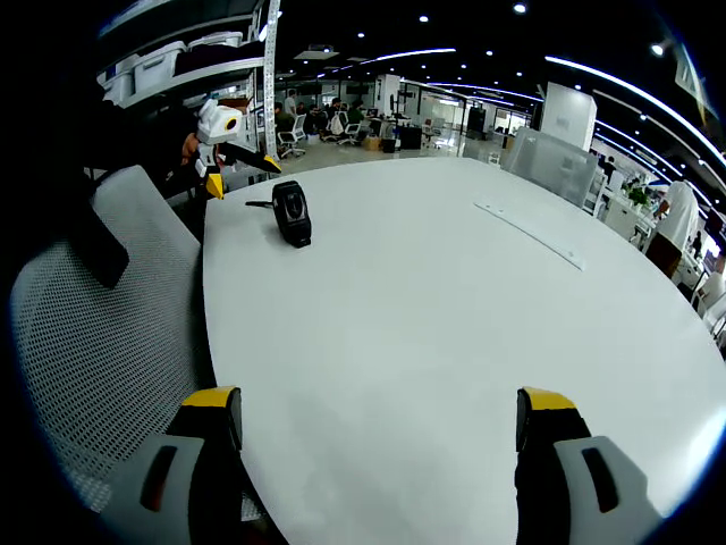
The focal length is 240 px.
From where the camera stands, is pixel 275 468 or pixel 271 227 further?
pixel 271 227

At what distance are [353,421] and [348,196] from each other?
0.460 metres

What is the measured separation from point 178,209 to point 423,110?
19.720 feet

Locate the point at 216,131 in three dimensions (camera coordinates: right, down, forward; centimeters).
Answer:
(-26.3, -25.0, 28.7)

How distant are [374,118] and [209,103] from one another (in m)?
5.023

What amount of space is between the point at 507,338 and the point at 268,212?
47.5 cm

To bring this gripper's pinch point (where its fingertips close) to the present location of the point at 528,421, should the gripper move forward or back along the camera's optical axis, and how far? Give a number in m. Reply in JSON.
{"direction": "back", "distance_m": 0.057}

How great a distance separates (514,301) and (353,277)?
0.217 metres

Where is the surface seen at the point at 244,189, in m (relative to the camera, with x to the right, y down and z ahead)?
(-0.368, -0.260, 0.594)

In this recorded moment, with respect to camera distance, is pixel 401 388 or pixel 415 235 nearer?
pixel 401 388

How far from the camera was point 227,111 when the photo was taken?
11.14 inches

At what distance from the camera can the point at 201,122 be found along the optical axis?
267 mm

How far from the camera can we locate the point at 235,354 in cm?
21.0

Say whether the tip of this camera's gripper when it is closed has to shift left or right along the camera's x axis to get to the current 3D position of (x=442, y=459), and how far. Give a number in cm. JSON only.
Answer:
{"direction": "right", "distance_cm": 5.2}

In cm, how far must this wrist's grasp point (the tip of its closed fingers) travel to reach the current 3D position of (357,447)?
7.6

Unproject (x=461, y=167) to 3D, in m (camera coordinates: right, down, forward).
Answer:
(0.356, -0.443, 0.839)

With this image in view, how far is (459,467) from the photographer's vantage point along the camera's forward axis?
13.7 cm

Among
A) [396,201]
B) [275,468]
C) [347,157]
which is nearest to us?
[275,468]

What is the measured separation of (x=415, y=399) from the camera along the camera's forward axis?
0.187 meters

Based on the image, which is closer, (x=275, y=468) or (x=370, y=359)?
(x=275, y=468)

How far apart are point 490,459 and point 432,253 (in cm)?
28.5

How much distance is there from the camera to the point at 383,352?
0.224 m

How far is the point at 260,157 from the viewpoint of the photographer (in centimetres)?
36.8

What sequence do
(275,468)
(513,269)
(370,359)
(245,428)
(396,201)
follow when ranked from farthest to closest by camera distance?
(396,201), (513,269), (370,359), (245,428), (275,468)

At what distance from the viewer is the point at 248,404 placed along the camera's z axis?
172 millimetres

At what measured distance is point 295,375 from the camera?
0.200 m

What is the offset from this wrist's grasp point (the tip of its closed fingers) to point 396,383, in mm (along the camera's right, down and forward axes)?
(18, 31, 74)
